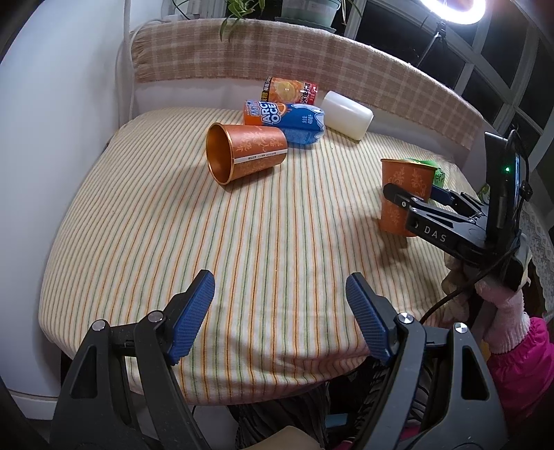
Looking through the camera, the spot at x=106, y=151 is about 25.7 centimetres away.
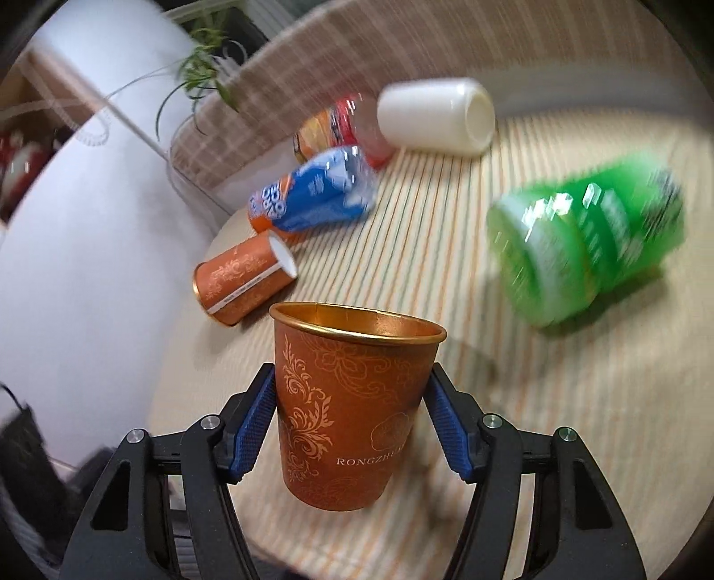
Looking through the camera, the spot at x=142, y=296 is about 38.3 centimetres away.
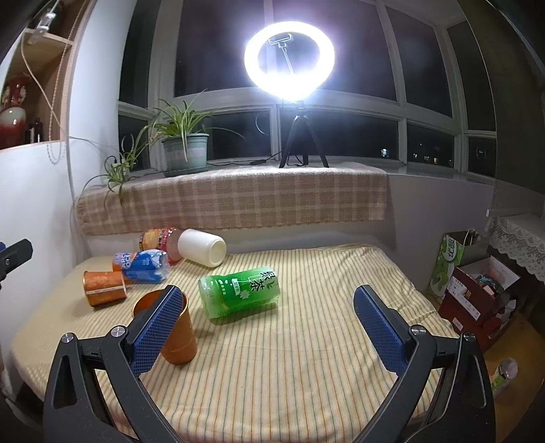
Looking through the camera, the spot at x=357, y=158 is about 119.0 centimetres away.
